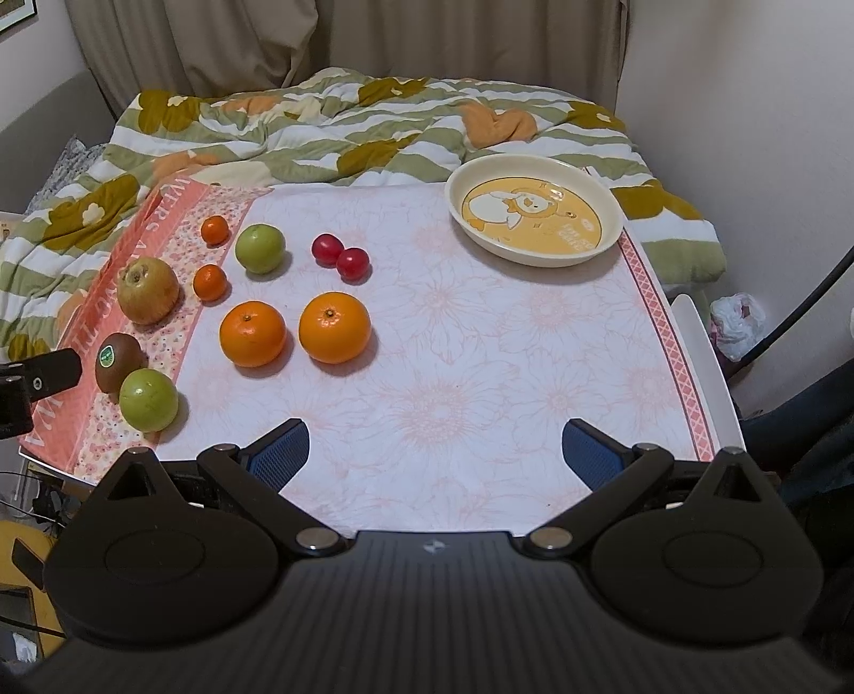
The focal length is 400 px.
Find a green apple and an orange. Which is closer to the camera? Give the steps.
Green apple: pixel (147, 396), depth ≈ 25.5 cm
Orange: pixel (333, 321), depth ≈ 29.8 cm
Compare the depths: 25.5 < 29.8
Closer: green apple
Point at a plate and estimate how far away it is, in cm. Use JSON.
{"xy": [535, 210], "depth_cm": 43.9}
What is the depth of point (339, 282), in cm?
38.1
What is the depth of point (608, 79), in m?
1.162
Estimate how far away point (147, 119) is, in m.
0.870
